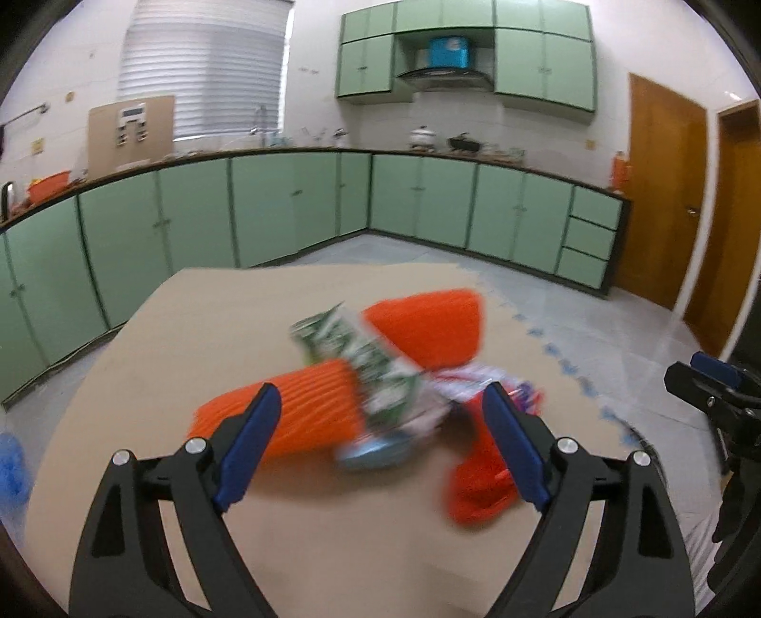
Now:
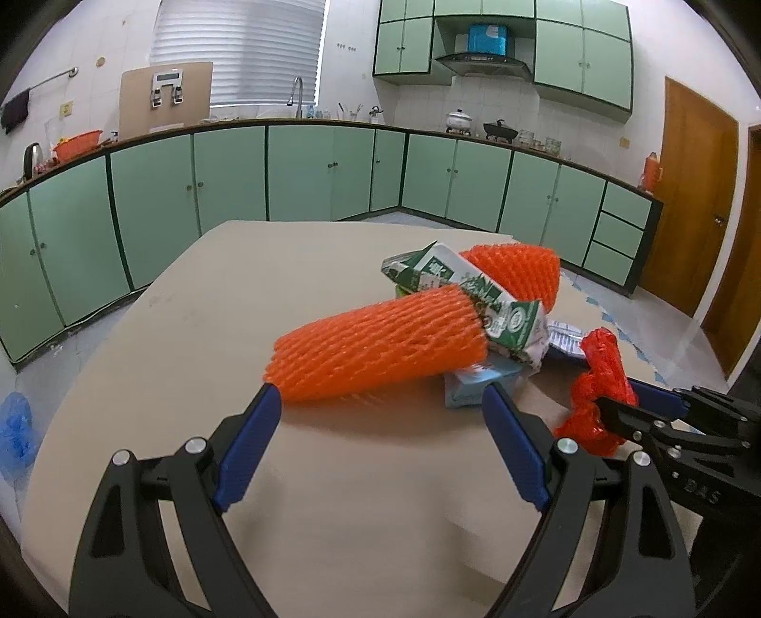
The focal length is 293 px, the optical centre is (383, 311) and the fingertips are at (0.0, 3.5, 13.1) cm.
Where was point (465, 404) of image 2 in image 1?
[358, 469]
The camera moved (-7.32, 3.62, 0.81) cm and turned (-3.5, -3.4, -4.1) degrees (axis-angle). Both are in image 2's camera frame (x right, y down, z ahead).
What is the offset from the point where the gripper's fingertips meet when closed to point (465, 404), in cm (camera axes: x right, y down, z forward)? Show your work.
Match in image 1: (358, 469)
Lens distortion: too large to triangulate
Estimated depth: about 17.2 cm
Right of the camera: about 5.2 cm
Down from the camera: about 5.8 cm
From the fingertips = (right, down, depth) - fingertips = (5.2, 5.8, 17.2) - (0.0, 3.5, 13.1) = (5.2, 2.3, 4.1) cm
Is that point where the fingertips would close? no
